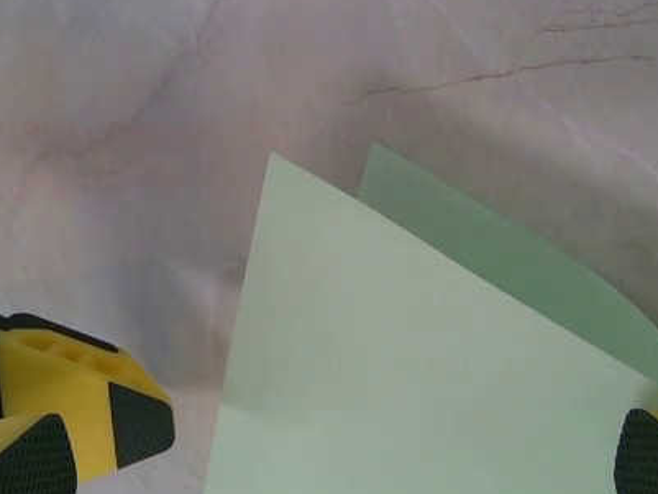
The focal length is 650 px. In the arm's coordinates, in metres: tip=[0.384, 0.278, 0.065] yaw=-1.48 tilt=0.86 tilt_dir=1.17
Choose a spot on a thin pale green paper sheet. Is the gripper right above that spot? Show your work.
Thin pale green paper sheet: at (415, 439)
Where the gripper would land: (478, 382)
Gap right in the image ≈ -0.013 m
Gap up in the image ≈ -0.016 m
Image right, in the arm's axes = (cos(yaw), sin(yaw)) = (cos(-1.48), sin(-1.48)) = (0.091, -0.996)
Image up, in the arm's axes = (-sin(yaw), cos(yaw)) = (0.996, 0.091)
Move = gap right × image right + gap up × image up = -0.013 × (0.091, -0.996) + (-0.016) × (0.996, 0.091) = (-0.017, 0.011) m
New position = tip + move = (0.384, 0.278) + (-0.017, 0.011) = (0.367, 0.289) m
Length of the move = √((-0.017)² + 0.011²) = 0.02025 m
Lined up (within 0.02 m)? 0.02025 ≥ 0.02, so no
